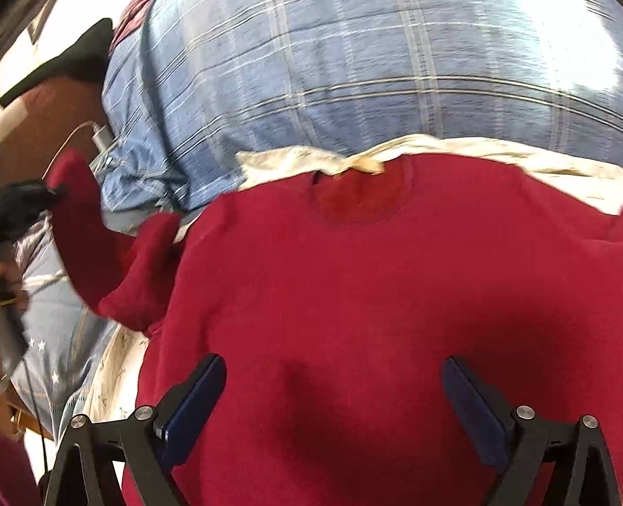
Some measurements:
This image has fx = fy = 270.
what depth is the red sweater at pixel (371, 294) at Answer: 15.6cm
How far away from the viewer does the surface at (356, 374) sit? Answer: 12.8cm
Let me check the distance from the surface at (203, 485) to the red sweater at pixel (371, 294). Answer: 15.8cm
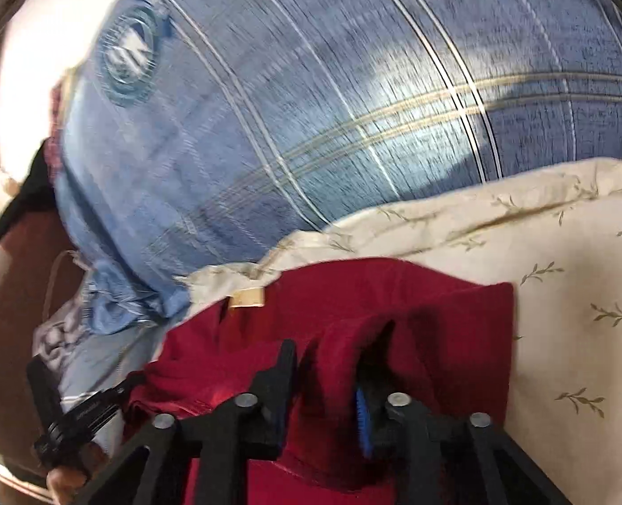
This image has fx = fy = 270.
what depth is the red garment at pixel (445, 328) at Answer: 11.6cm
How far away from the viewer does the surface at (260, 200) sit? Answer: 25.2cm
Let me check the distance from the surface at (491, 362) to the red garment at pixel (445, 328). Answer: 2.9cm
